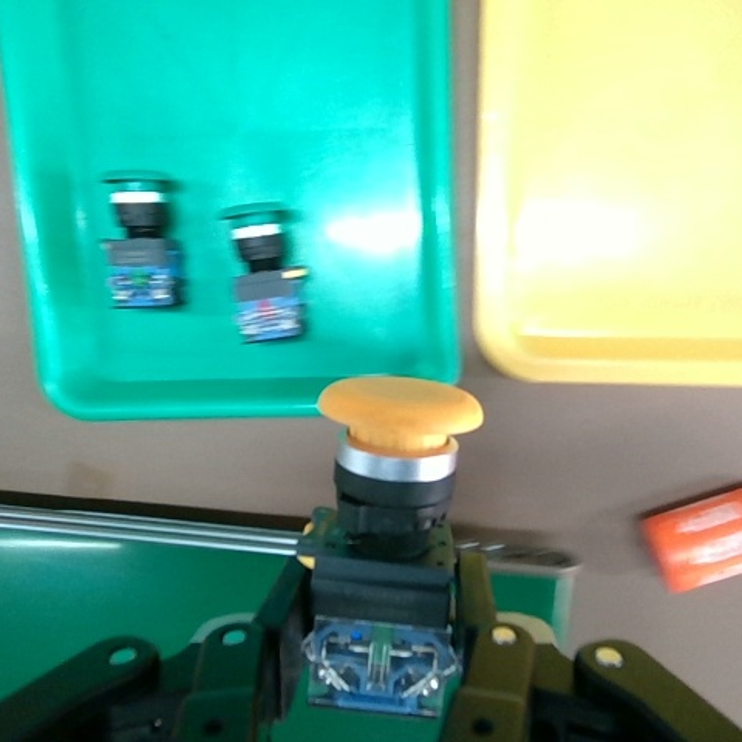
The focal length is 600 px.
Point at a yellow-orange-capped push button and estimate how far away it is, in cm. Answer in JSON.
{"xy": [394, 416], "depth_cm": 13.5}
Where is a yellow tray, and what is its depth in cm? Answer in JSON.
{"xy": [699, 166], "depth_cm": 34.8}
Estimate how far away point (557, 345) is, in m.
0.36
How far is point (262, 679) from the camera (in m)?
0.11
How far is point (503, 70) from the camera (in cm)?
31.9
